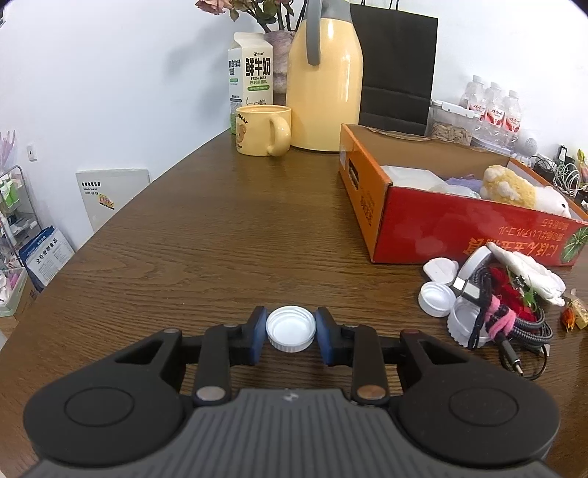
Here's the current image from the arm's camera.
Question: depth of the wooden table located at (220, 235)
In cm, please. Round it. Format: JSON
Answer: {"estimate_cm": 25}

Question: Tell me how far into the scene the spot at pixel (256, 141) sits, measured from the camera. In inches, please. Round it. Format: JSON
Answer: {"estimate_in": 17}

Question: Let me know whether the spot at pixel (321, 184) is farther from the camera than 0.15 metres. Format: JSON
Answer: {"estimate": true}

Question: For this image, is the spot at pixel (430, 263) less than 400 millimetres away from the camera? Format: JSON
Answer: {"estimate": true}

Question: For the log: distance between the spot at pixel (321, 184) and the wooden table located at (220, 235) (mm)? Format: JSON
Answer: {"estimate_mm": 159}

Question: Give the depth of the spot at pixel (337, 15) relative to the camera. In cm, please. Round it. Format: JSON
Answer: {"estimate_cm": 34}

